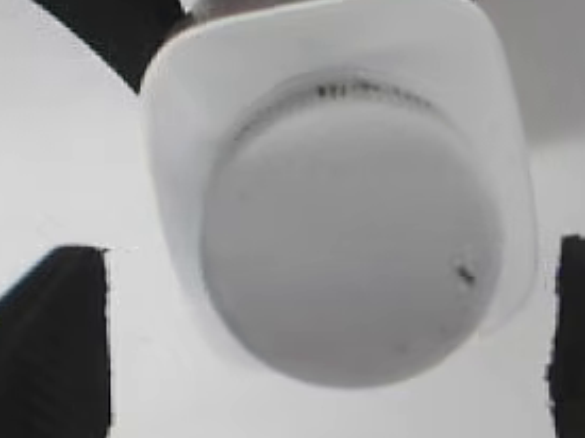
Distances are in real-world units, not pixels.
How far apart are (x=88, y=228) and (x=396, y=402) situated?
9.0 centimetres

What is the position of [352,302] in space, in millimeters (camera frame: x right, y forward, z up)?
(8, 133, -10)

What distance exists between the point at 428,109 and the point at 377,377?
0.115ft

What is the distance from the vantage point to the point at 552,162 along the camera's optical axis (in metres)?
0.252

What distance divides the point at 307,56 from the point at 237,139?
23 millimetres

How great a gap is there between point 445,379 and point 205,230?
0.155 meters

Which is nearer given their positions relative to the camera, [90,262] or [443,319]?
[90,262]

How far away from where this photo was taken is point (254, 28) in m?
0.153

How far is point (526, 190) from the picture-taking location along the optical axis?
0.513 ft

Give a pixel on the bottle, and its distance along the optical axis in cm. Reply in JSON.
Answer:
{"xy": [481, 86], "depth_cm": 15.0}

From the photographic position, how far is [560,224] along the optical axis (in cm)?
25.7

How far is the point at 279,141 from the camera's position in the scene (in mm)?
128

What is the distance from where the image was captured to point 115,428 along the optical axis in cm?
28.0

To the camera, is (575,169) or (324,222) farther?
(575,169)

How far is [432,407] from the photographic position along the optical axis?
27.5 centimetres

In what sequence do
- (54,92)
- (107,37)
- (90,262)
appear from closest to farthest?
(90,262)
(107,37)
(54,92)

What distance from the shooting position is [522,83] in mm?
246

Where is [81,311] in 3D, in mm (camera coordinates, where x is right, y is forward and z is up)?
(-21, 108, -9)

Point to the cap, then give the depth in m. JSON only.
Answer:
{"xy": [343, 237], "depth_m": 0.130}
